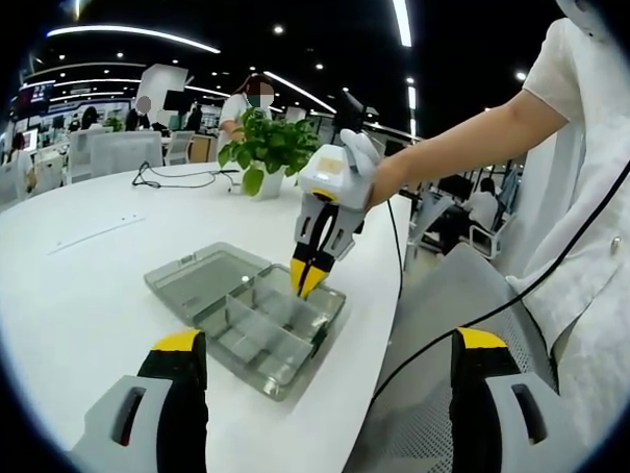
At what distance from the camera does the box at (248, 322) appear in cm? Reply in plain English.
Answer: Estimated at 22.0 centimeters.
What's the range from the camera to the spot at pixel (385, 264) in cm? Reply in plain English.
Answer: It's about 49.2 centimeters away.
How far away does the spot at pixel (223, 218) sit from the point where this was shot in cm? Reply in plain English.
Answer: Roughly 51.8 centimeters.
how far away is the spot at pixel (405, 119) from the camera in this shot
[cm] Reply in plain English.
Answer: Roughly 471.3 centimeters.
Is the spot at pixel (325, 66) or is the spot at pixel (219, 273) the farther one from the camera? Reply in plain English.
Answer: It's the spot at pixel (325, 66).
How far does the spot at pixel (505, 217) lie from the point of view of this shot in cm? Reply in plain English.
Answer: The depth is 190.0 centimeters.
